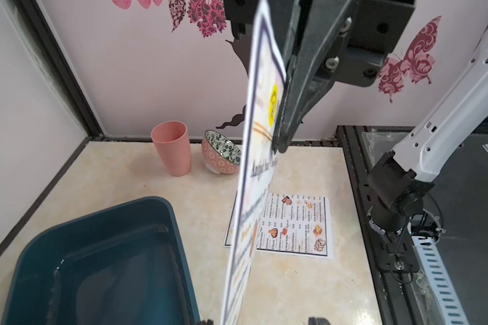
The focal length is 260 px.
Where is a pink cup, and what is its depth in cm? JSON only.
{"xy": [178, 143], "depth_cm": 57.6}
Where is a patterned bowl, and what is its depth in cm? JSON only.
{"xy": [224, 161], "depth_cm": 57.8}
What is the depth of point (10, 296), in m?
0.383
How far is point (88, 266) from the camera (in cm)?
48.3
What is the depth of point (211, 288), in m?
0.459
